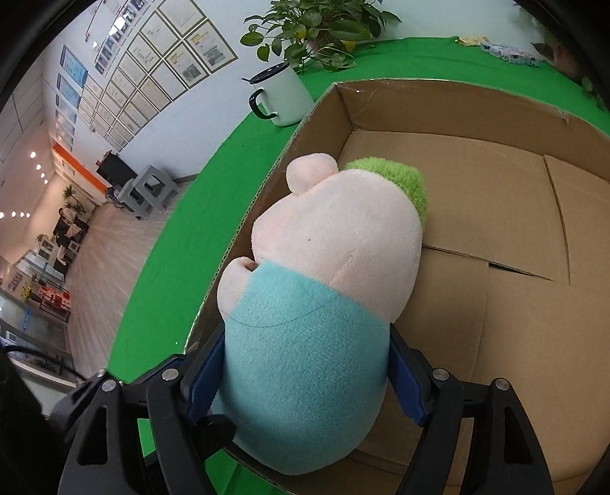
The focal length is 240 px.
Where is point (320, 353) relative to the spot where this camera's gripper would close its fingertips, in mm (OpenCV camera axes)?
(5, -3, -44)

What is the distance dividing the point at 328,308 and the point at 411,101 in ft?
0.842

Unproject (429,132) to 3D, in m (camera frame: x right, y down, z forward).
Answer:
(0.151, -0.160, 0.222)

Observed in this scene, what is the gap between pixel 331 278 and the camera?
0.094m

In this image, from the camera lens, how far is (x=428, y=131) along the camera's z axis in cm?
22.2

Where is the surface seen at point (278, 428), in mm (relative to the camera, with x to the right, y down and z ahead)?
(-11, 66, 77)

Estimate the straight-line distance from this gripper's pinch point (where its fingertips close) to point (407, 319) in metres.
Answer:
0.076

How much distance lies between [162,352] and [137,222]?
3221mm

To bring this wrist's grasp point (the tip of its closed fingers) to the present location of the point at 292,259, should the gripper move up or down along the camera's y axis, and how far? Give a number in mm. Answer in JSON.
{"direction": "up", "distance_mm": 38}

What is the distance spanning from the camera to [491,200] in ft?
0.519

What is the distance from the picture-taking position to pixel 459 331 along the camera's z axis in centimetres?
13.1

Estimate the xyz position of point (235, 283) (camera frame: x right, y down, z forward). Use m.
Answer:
(-0.033, 0.009, 0.109)

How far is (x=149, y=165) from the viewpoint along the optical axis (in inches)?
80.08

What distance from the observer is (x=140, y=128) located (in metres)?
1.475

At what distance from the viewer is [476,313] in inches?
5.14

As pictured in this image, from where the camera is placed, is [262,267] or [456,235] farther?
[456,235]

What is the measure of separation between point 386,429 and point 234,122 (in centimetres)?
159.0

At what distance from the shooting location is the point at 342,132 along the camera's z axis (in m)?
0.256

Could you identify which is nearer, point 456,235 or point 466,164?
point 456,235

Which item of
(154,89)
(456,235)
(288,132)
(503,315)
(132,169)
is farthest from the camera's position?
(132,169)

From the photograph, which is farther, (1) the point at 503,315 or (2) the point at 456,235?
(2) the point at 456,235

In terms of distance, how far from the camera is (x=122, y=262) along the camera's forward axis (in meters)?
2.264

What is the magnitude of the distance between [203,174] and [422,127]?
402mm

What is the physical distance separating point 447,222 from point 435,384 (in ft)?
0.487

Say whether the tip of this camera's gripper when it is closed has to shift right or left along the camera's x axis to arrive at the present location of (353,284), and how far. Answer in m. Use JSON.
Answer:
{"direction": "right", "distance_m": 0.019}

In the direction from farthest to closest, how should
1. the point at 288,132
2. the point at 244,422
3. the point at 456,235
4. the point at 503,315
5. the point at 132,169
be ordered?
1. the point at 132,169
2. the point at 288,132
3. the point at 456,235
4. the point at 503,315
5. the point at 244,422
